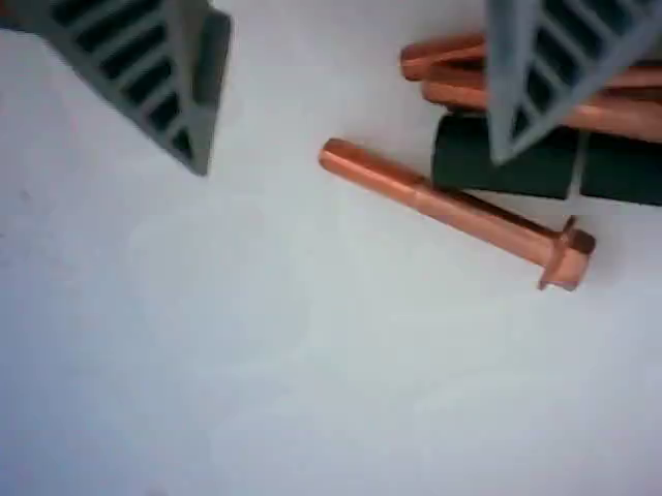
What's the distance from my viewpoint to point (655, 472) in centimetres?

22.5

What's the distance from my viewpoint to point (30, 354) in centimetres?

21.2

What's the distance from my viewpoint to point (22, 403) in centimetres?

20.7

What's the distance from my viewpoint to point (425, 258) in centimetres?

22.6

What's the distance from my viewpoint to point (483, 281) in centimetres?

22.6

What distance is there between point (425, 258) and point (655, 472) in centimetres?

15.3

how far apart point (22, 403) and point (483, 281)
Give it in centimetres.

21.6

